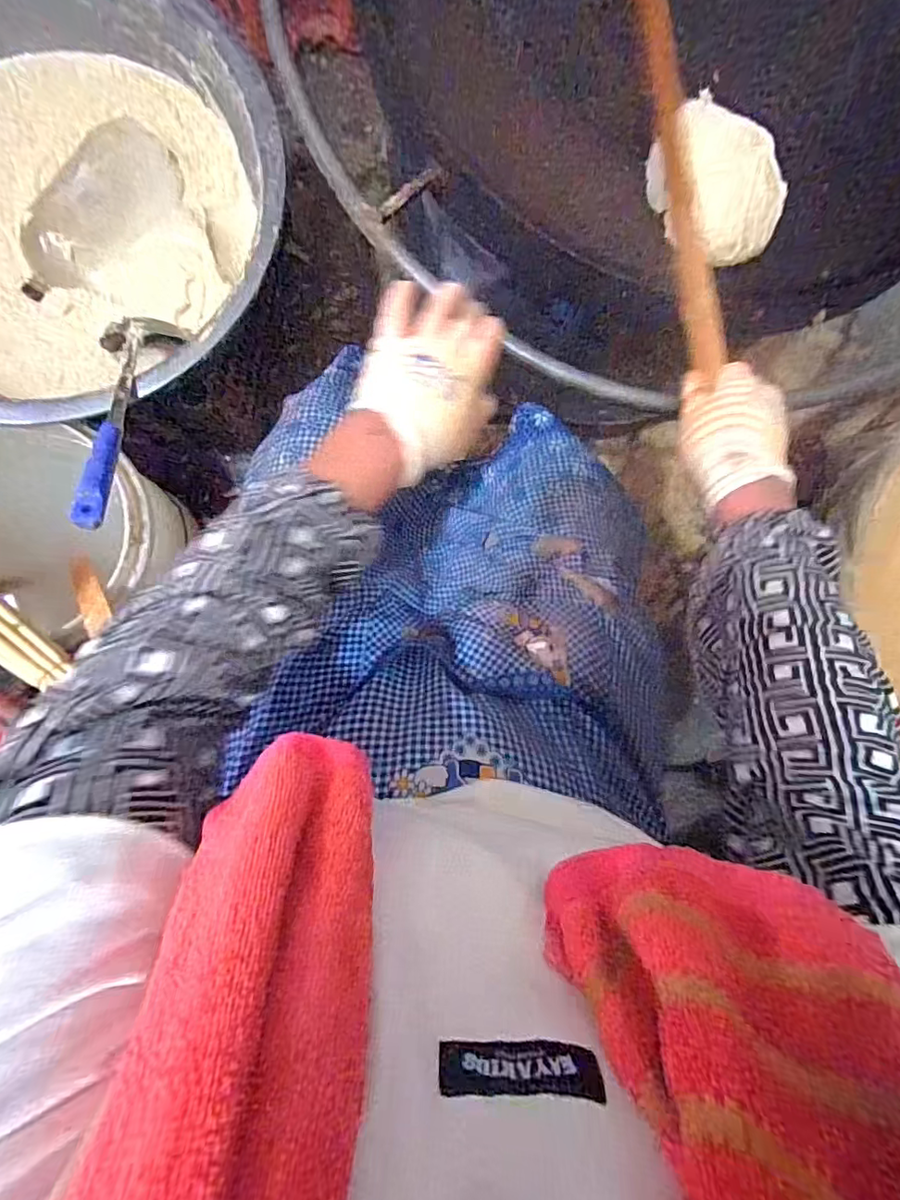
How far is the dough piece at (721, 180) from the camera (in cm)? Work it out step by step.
Edges: (650, 145), (776, 228)
Physical size ≈ 12.4 cm
Size in the image = sqrt((776 - 650)^2 + (228 - 145)^2) = 151 px
Focal length ≈ 520 px
Depth = focal length * physical size / size in the image = 520 * 12.4 / 151 = 42.7 cm
